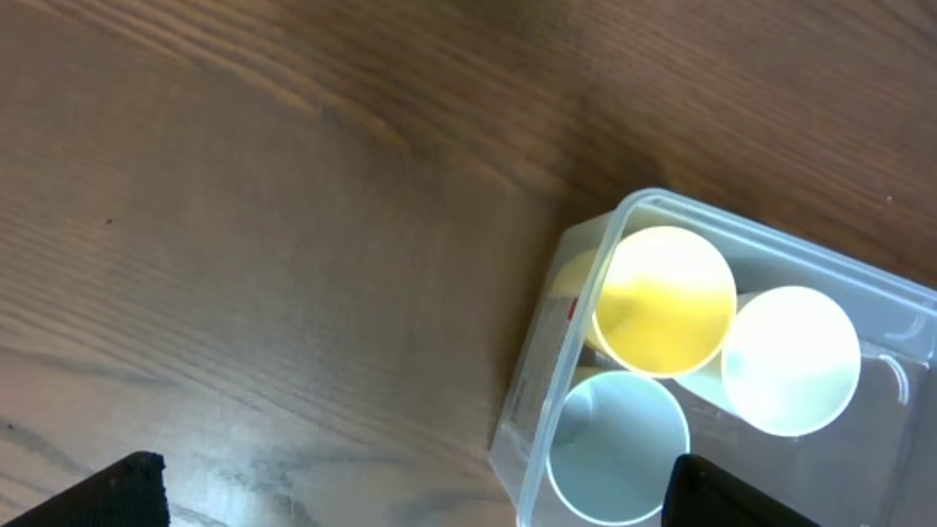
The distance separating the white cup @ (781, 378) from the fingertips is 27.3 cm.
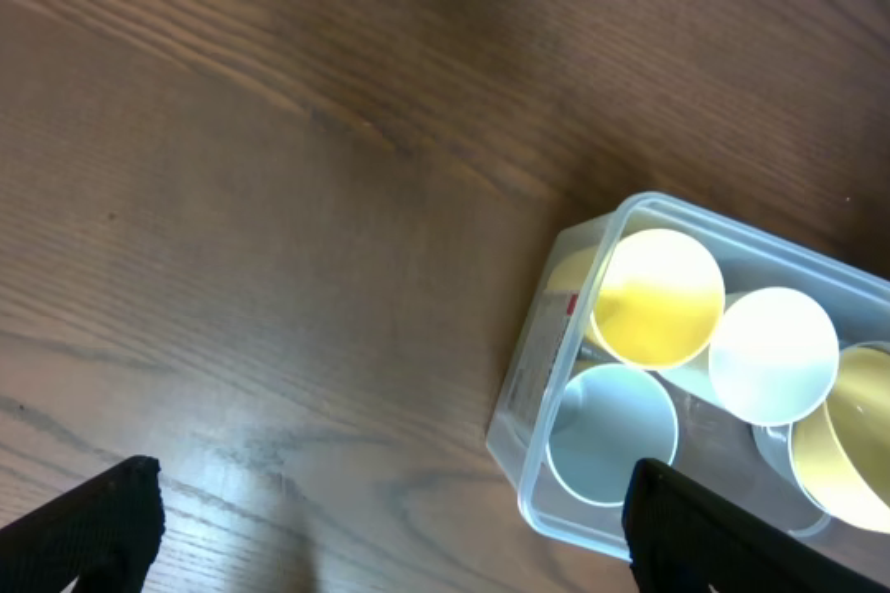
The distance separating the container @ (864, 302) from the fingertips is 33.7 cm.
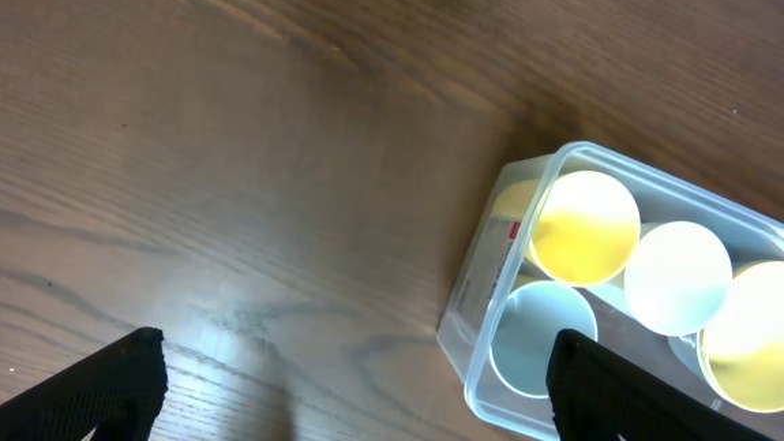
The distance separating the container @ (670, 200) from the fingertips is 31.1 cm.
